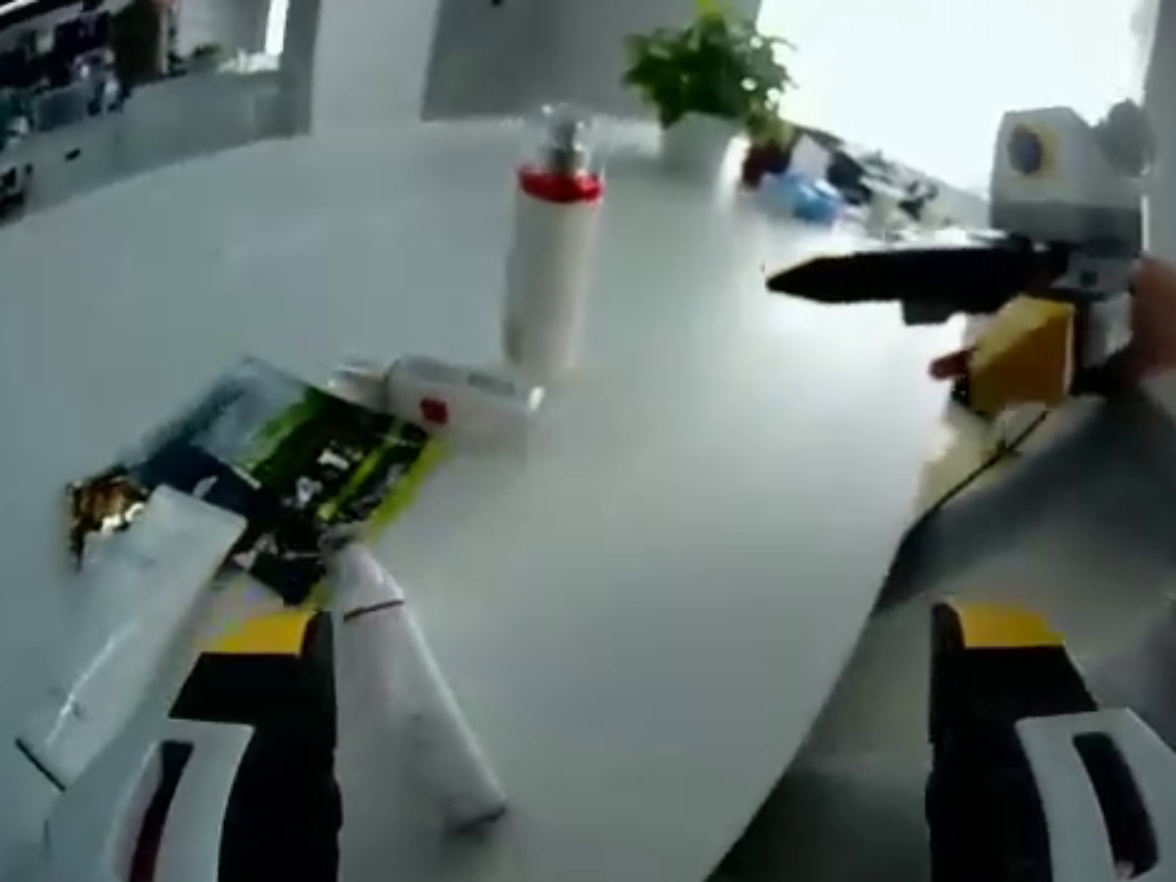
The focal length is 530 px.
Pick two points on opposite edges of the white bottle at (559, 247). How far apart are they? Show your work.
Physical span ≈ 4.4 cm
Edges: (512, 243), (592, 251)
Span in the image = sqrt((592 - 512)^2 + (251 - 243)^2) = 80 px
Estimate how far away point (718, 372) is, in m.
0.38
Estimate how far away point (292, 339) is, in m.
0.32
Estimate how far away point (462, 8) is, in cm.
263.0
